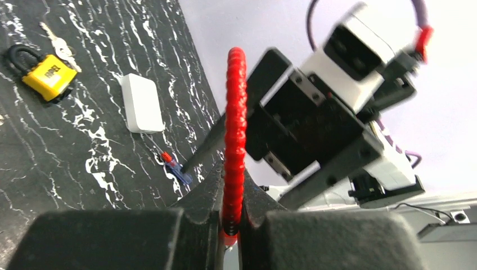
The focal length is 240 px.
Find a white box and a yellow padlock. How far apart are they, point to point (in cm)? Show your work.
White box: pixel (138, 86), depth ≈ 43.9 cm
Yellow padlock: pixel (48, 78), depth ≈ 28.6 cm
Difference across the image ≈ 5.2 cm
Depth difference = 43.9 − 28.6 = 15.3 cm
Distance = √(difference across the image² + depth difference²) = √(5.2² + 15.3²) = 16.2 cm
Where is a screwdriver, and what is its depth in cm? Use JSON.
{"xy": [172, 165], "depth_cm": 50.2}
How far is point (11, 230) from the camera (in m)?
0.241
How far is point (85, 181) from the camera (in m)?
0.325
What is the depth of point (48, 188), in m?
0.281
